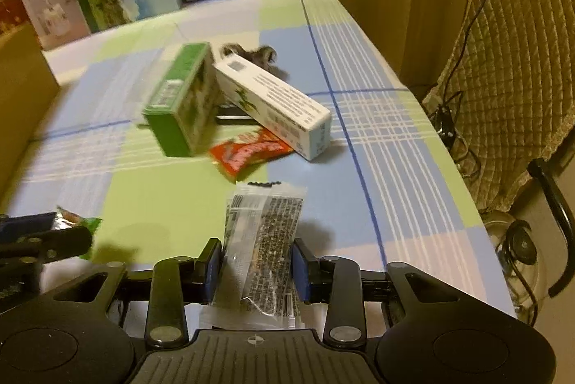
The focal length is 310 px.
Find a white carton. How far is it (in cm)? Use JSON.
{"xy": [279, 106], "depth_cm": 24.2}
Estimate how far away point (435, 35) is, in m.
0.71
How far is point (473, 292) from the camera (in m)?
0.16
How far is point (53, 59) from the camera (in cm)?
51.5
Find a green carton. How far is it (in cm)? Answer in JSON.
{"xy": [177, 112], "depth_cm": 24.4}
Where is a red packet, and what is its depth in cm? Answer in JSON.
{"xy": [245, 149], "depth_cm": 25.4}
